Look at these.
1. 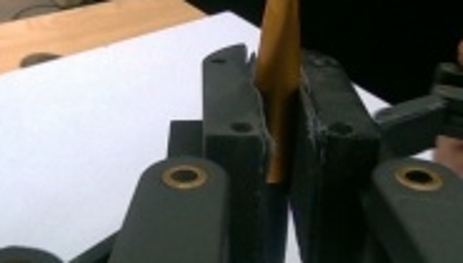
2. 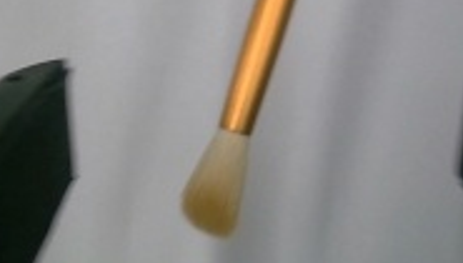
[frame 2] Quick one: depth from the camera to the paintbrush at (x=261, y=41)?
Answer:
3.9 in
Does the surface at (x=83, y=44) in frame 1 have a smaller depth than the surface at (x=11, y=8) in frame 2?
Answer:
no
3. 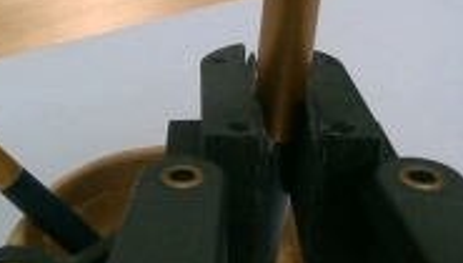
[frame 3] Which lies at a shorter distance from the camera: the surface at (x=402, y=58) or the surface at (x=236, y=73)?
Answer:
the surface at (x=236, y=73)
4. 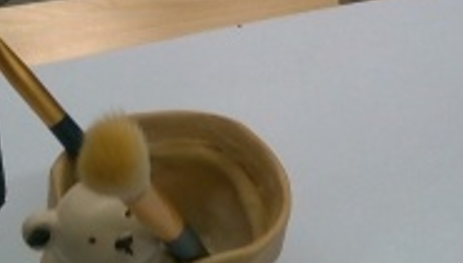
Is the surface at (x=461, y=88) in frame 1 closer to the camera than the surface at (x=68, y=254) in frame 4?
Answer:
no
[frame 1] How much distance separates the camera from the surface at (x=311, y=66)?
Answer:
4.2 in
